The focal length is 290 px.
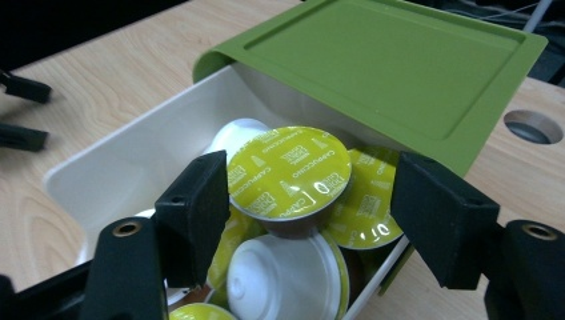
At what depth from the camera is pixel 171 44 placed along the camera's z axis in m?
0.428

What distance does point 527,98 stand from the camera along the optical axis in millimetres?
313

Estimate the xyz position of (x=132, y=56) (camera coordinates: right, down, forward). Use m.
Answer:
(-0.214, -0.148, 0.413)

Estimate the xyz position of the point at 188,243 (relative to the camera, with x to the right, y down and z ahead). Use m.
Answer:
(-0.021, 0.019, 0.066)

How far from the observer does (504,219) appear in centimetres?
22.4

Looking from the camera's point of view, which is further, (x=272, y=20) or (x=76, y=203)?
(x=272, y=20)

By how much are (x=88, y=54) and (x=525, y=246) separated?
1.730 ft

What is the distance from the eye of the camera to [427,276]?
201mm

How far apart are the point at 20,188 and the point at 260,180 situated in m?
0.283

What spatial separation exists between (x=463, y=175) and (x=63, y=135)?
14.71 inches

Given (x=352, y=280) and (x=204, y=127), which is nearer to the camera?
(x=352, y=280)

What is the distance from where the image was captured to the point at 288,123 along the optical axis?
0.653 ft

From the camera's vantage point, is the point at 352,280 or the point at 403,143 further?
the point at 352,280

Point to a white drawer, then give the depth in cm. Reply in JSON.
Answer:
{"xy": [125, 160], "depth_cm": 15.5}

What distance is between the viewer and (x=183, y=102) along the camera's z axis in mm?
162

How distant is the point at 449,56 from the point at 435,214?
0.116 metres

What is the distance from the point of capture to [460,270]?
67mm

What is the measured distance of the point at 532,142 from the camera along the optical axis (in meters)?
0.287
